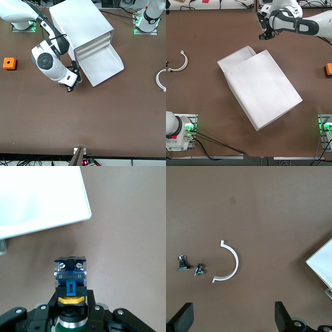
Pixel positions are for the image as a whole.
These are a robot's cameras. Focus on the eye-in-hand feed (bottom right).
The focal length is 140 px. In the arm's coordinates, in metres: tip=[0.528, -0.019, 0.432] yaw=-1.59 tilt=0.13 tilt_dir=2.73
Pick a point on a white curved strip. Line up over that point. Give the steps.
White curved strip: pixel (237, 262)
Going straight down, the gripper lands at: (246, 246)
Offset right in the image ≈ -0.041 m
Offset up in the image ≈ -0.066 m
Image right, in the arm's axes = (cos(yaw), sin(yaw)) = (cos(-1.59), sin(-1.59)) = (-0.019, -1.000)
Image up, in the arm's axes = (-sin(yaw), cos(yaw)) = (1.000, -0.019)
Move = offset right * image right + offset up * image up = -0.041 * (-0.019, -1.000) + (-0.066) * (1.000, -0.019) = (-0.065, 0.042) m
New position = tip + move = (0.528, -0.019) + (-0.065, 0.042) = (0.463, 0.023) m
Length of the move = sqrt((-0.065)^2 + 0.042^2) = 0.077 m
Lined up to begin with (within 0.02 m)? 0.077 >= 0.02, so no
